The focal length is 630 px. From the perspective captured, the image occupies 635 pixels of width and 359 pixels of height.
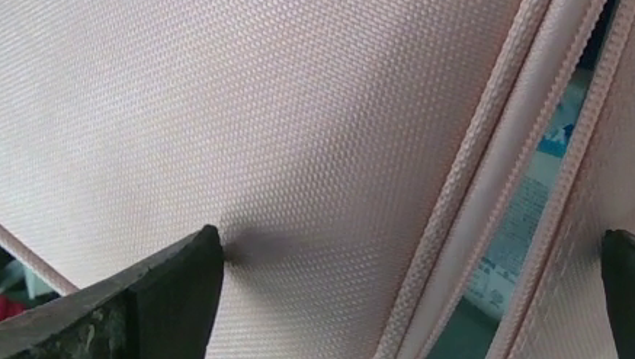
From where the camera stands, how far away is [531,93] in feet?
0.37

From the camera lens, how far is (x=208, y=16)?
155mm

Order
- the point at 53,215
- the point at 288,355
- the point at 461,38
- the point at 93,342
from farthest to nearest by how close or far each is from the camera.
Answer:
the point at 53,215
the point at 288,355
the point at 461,38
the point at 93,342

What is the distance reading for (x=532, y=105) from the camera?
4.45 inches

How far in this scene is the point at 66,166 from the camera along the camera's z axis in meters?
0.19

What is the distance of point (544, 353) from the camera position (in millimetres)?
141

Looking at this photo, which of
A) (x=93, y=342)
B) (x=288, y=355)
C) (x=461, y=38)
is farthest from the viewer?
(x=288, y=355)

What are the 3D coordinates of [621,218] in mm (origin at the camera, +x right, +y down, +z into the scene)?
(70, 9, 135)

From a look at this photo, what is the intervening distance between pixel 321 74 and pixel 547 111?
0.157ft

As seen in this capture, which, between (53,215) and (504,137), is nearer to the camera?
(504,137)

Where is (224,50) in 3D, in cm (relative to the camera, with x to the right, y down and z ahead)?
(-2.1, -3.0, 15.2)

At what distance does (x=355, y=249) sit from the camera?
0.14 meters

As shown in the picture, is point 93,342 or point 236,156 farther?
point 236,156

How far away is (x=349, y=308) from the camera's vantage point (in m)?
0.14

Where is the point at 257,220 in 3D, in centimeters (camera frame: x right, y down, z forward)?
(-1.3, 0.9, 14.8)

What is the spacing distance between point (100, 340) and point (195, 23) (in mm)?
84

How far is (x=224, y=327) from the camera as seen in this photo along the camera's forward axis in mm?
156

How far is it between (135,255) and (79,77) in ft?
0.17

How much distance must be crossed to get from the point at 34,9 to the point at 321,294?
12.2cm

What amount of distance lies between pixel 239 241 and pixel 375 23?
0.06 meters

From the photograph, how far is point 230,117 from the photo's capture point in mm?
151

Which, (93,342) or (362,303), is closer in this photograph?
(93,342)

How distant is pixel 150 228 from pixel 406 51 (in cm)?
8.2
